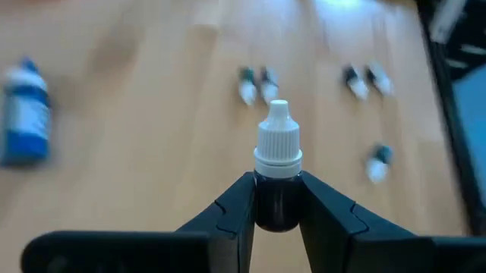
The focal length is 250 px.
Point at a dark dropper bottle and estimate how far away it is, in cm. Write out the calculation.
Pixel: (277, 152)
Edges: (277, 100), (277, 231)
Size in pixels = 231 - 100 = 131 px
Actual size ~ 4.9 cm
Distance from the camera = focal length * actual size / size in pixels = 250 * 4.9 / 131 = 9.4 cm
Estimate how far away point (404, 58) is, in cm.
38.0
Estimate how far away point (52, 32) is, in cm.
30.1
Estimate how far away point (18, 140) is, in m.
0.213
